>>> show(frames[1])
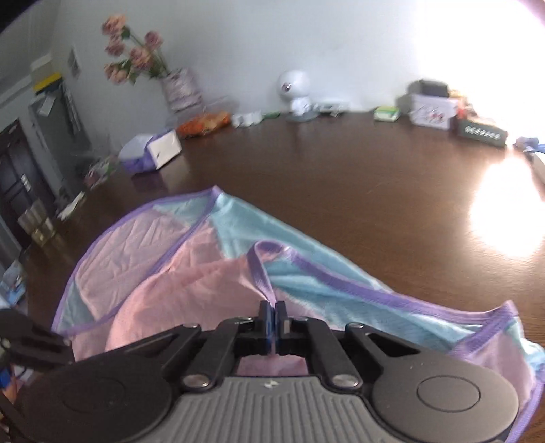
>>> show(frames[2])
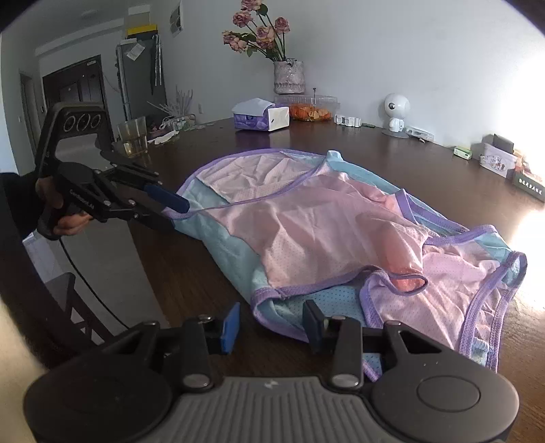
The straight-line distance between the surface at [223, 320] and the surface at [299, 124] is 31.0 inches.
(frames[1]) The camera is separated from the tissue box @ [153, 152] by 21.0 inches.
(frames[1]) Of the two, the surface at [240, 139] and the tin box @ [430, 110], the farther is the surface at [240, 139].
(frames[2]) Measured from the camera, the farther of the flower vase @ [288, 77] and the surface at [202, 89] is the surface at [202, 89].
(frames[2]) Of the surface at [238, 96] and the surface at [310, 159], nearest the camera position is the surface at [310, 159].
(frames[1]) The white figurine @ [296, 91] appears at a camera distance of 20.5 inches.
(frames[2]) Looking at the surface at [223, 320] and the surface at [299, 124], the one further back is the surface at [299, 124].
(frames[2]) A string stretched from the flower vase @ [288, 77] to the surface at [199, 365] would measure 42.7 inches.
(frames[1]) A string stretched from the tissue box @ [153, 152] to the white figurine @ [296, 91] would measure 14.6 inches.
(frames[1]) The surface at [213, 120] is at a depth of 27.9 inches.
